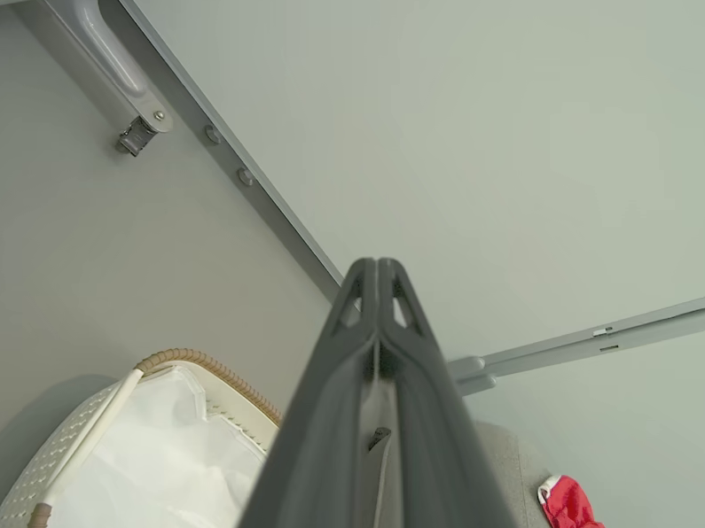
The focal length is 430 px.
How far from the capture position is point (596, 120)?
0.64 meters

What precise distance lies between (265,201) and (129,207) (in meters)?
0.28

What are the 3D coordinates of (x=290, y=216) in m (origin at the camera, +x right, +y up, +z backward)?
(-0.116, 0.092, -0.830)

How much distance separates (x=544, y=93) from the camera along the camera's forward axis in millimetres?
632

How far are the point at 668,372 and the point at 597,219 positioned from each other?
43.0cm

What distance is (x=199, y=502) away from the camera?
50.0 cm

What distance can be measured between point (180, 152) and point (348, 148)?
29.7 centimetres

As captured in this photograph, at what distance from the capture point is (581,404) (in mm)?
979

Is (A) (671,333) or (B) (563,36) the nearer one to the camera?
(B) (563,36)

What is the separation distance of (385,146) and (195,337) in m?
0.43

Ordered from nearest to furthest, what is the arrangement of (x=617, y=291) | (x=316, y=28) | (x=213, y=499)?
(x=213, y=499)
(x=316, y=28)
(x=617, y=291)

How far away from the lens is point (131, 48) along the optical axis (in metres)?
0.72

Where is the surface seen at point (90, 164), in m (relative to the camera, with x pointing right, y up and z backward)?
(-0.367, 0.141, -0.610)

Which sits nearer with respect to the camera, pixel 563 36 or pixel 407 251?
pixel 563 36

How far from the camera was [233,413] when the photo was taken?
1.677ft

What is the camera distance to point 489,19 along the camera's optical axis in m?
0.59

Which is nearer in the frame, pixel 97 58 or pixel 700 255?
pixel 97 58

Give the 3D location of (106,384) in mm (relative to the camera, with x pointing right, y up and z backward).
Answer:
(-295, -144, -516)

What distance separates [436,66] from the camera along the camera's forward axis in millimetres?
641

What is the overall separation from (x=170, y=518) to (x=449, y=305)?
0.61 metres

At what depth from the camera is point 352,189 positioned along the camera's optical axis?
77.6cm

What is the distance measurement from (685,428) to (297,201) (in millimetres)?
1036

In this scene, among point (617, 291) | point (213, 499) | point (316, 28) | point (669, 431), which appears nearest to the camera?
point (213, 499)
